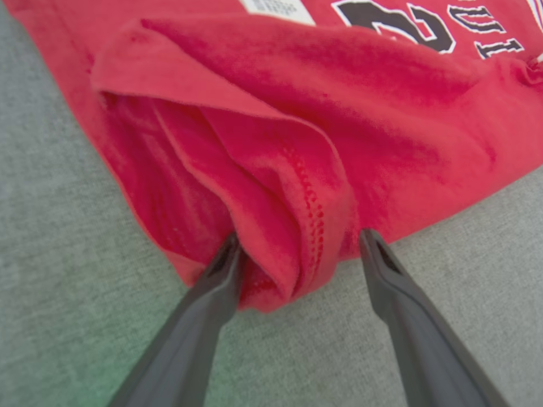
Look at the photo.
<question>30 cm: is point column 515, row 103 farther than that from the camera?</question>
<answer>No.</answer>
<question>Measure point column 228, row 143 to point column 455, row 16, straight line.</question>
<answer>~20.0 cm.</answer>
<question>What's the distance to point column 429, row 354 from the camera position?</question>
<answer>~5.6 cm.</answer>
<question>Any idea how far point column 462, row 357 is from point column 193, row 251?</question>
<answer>~8.0 cm.</answer>
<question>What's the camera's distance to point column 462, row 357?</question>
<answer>~5.2 cm.</answer>
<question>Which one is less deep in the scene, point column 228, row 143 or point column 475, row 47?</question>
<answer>Point column 228, row 143.</answer>
